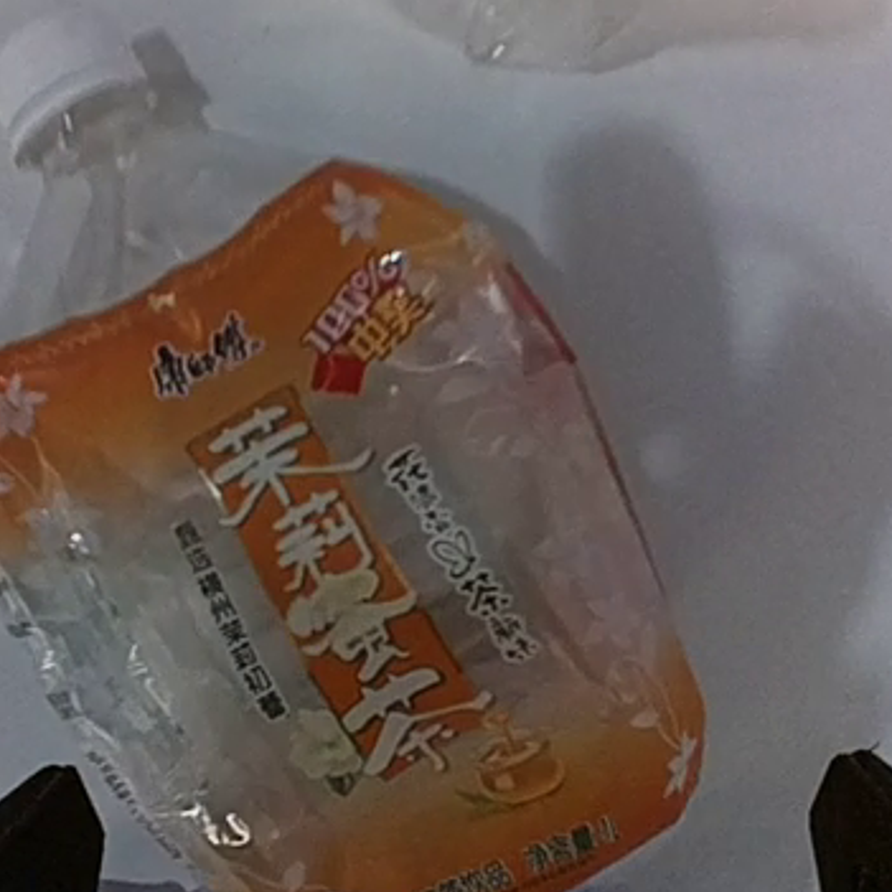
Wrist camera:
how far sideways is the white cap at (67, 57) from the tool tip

It comes to 0.070 metres to the left.

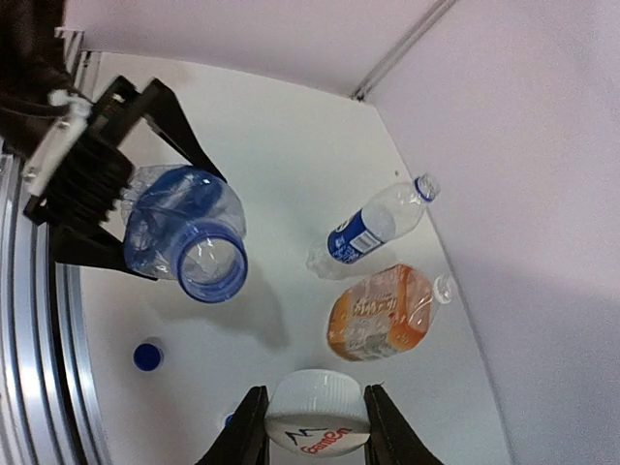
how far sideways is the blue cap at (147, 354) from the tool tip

It comes to 0.179 metres to the left.

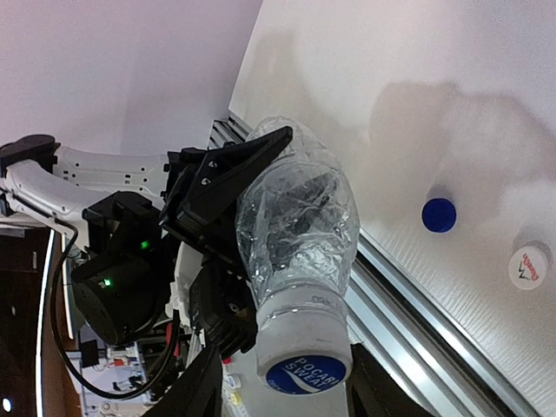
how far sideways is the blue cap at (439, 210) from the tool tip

It comes to 0.137 metres to the right.

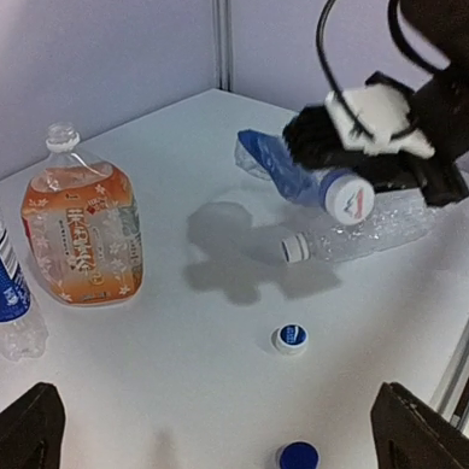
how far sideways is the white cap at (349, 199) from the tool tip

It comes to 0.083 metres to the right.

